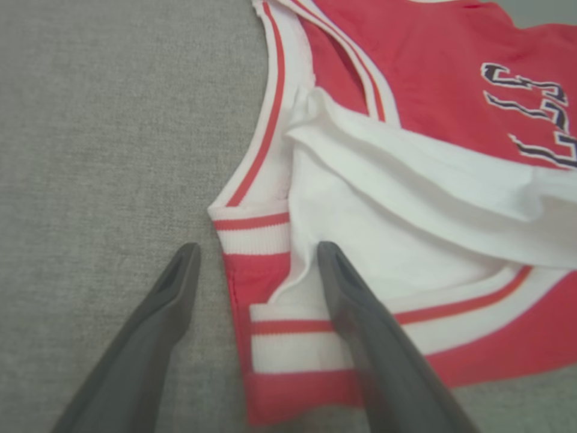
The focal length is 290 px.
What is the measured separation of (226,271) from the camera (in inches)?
3.73

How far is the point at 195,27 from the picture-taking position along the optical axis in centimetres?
15.2

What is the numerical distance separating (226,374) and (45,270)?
63mm

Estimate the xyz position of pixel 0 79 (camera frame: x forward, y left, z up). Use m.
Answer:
(0.108, 0.117, 0.057)

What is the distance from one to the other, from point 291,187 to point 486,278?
0.260 ft

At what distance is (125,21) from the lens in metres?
0.142

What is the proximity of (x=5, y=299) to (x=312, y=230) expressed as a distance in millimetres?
96

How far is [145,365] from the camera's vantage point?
60 mm

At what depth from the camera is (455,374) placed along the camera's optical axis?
96 mm

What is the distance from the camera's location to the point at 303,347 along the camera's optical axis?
0.086 metres

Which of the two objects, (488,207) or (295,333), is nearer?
(295,333)

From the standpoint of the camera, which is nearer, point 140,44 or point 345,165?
point 345,165

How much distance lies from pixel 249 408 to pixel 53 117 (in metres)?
0.125

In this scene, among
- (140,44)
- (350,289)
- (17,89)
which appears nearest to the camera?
(350,289)

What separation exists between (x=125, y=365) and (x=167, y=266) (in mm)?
33

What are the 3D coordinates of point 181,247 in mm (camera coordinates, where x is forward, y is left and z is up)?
(93, 35, -10)

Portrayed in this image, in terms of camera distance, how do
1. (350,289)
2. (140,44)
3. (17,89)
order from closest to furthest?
(350,289), (17,89), (140,44)

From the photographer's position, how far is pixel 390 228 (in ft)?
0.363

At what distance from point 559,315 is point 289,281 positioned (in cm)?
10.2

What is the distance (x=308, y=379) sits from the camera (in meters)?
0.083

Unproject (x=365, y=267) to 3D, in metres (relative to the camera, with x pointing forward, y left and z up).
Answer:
(0.103, -0.026, -0.018)

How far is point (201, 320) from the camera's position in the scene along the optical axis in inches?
3.47

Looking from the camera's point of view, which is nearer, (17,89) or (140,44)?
(17,89)
